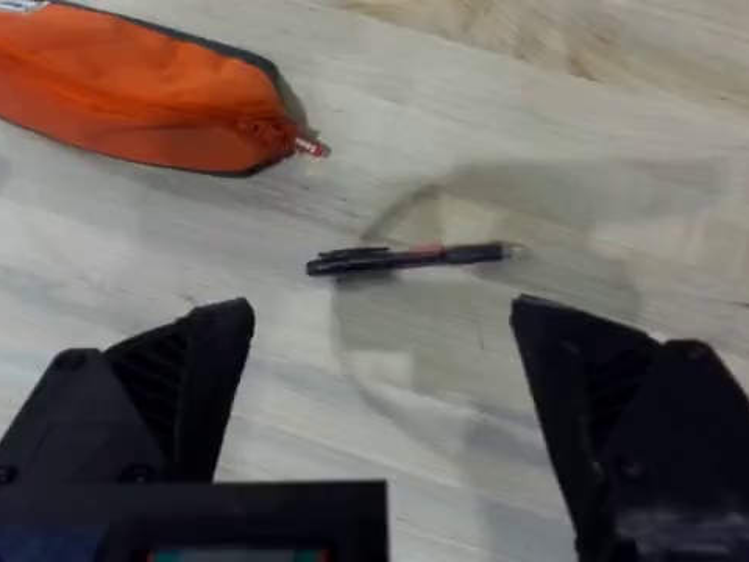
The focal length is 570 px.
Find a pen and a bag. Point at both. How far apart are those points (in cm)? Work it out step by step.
Pen: pixel (411, 258), depth ≈ 36.8 cm
Bag: pixel (92, 85), depth ≈ 29.7 cm
Difference in the image plane ≈ 19.2 cm
Depth difference = 36.8 − 29.7 = 7.1 cm
Straight-line distance = √(difference in the image plane² + depth difference²) = √(19.2² + 7.1²) = 20.5 cm
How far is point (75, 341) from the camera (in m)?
0.41
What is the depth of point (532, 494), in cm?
38.8
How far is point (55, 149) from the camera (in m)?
0.39
